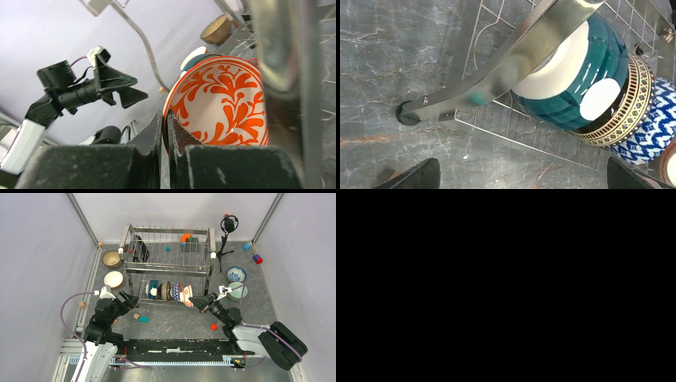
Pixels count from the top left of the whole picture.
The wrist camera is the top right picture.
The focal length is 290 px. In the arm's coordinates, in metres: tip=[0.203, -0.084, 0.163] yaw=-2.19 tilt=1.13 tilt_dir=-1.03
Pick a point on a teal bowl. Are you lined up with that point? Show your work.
Teal bowl: at (585, 80)
Where the gripper would land if lowered vertically: (413, 160)
Gap right in the image ≈ 0.086 m
Gap up in the image ≈ 0.064 m
Image right, in the arm's axes = (cos(yaw), sin(yaw)) = (cos(-2.19), sin(-2.19)) = (-0.580, -0.814)
Image up, in the arm's axes = (-sin(yaw), cos(yaw)) = (0.814, -0.580)
Move = gap right × image right + gap up × image up = 0.086 × (-0.580, -0.814) + 0.064 × (0.814, -0.580) = (0.002, -0.107) m
Target = tip + move = (0.203, -0.084) + (0.002, -0.107) = (0.205, -0.191) m
Length of the move = √(0.002² + (-0.107)²) = 0.107 m
Lined up (within 0.02 m)? 0.107 ≥ 0.02, so no
